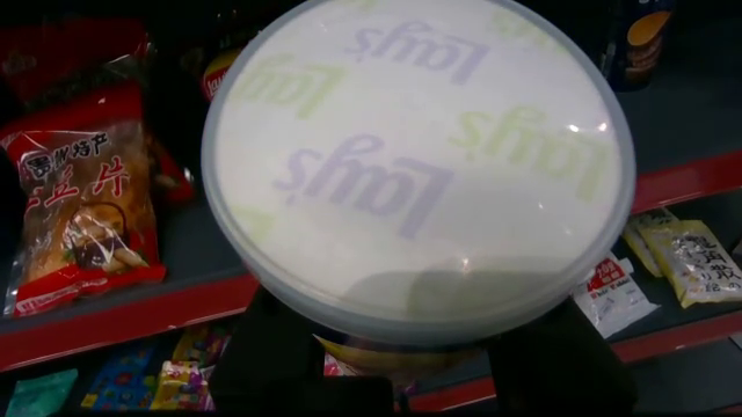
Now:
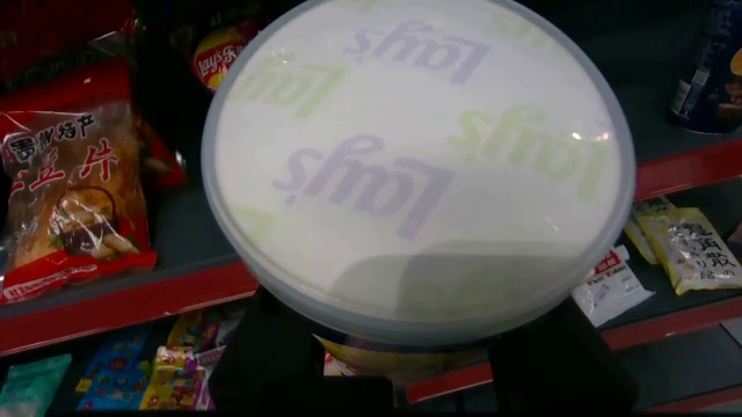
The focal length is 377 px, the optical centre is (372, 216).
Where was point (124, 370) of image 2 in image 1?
[130, 385]
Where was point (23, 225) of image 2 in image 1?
[37, 240]
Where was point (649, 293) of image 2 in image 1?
[654, 306]
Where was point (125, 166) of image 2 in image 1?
[136, 182]
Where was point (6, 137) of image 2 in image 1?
[23, 155]
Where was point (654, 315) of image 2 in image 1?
[660, 328]
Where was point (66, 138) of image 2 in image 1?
[80, 156]
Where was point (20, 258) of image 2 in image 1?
[33, 272]
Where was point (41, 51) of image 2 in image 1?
[58, 74]
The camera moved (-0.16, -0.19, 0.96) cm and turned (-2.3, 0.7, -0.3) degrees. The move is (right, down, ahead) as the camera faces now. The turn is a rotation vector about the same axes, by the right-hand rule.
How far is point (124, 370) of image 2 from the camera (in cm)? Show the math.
Same point in image 1: (130, 385)
Lens distortion: small
With the camera's turn undone = (130, 385) rotated by (2.3, -0.7, 0.3) degrees = (127, 367)
Shift in x = 127 - 124 = 3 px, too small to triangulate
Estimated depth ≈ 77.6 cm
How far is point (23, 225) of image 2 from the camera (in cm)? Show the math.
Same point in image 1: (37, 240)
Lens distortion: small
With the camera's turn undone = (37, 240) rotated by (2.3, -0.7, 0.3) degrees = (29, 223)
Shift in x = 29 - 23 = 6 px, too small to triangulate
Estimated depth ≈ 43.3 cm
